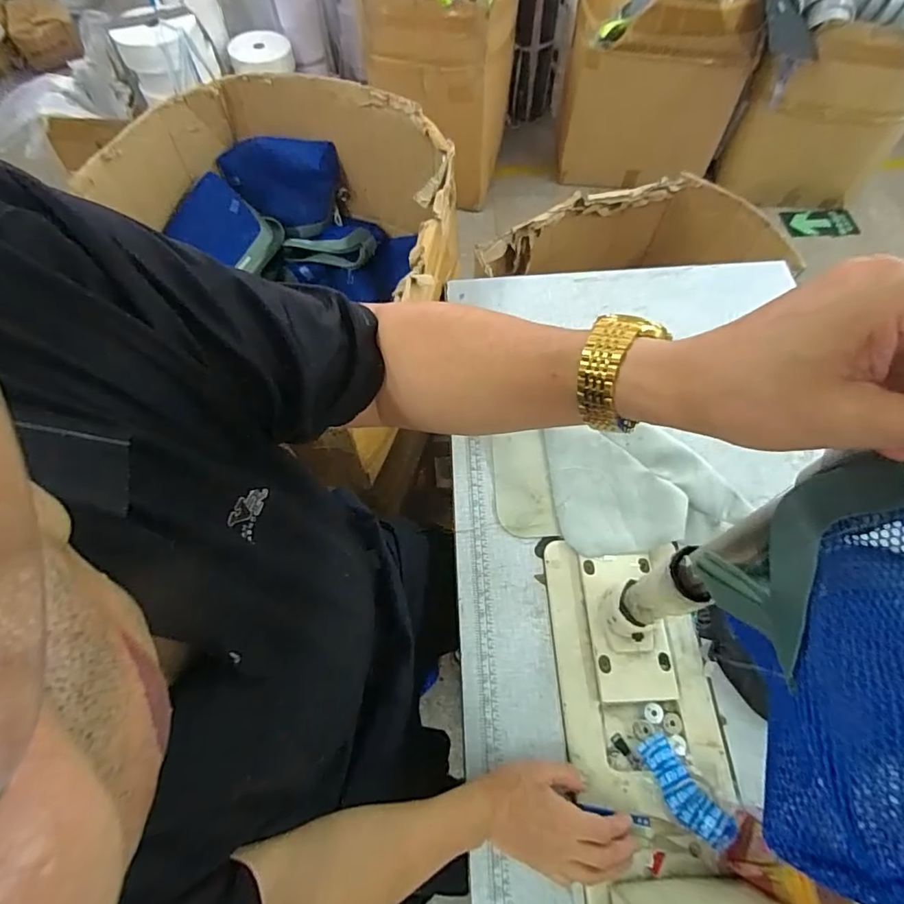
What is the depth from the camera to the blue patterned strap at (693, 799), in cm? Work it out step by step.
Edge pixels: (640, 743), (729, 847)
Actual size across the view ≈ 14.4 cm
Apparent size = √((729 - 640)² + (847 - 743)²) = 137 px
Focal length ≈ 500 px
Depth = focal length · actual size / apparent size = 500 · 14.4 / 137 = 52.6 cm
